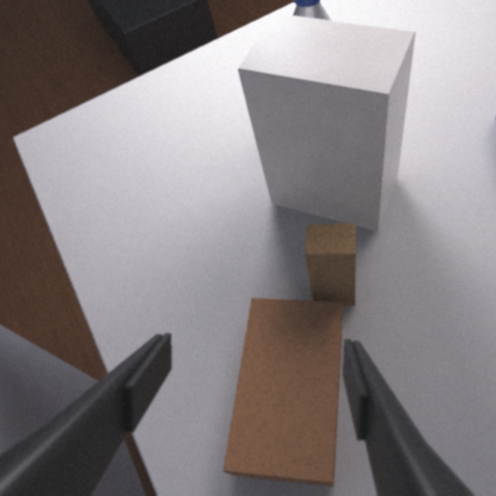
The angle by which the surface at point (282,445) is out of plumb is 90 degrees.
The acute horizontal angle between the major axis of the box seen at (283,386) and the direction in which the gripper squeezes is 86 degrees.
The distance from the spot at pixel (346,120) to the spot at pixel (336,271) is 5.2 in.
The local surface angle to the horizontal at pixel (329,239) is 0 degrees.
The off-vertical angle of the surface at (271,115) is 0 degrees.
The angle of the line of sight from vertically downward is 34 degrees.
